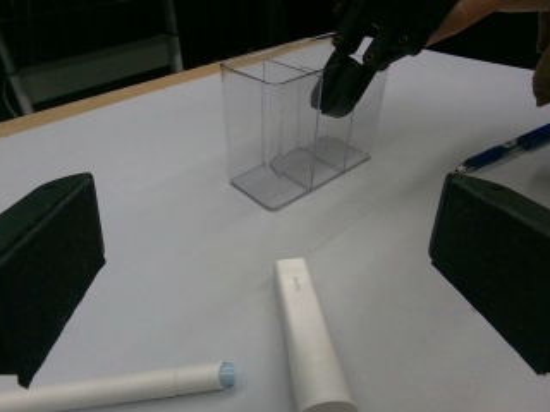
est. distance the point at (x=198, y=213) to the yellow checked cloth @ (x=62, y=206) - not in the image
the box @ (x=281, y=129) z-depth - 255 mm
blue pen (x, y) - (x=507, y=148)
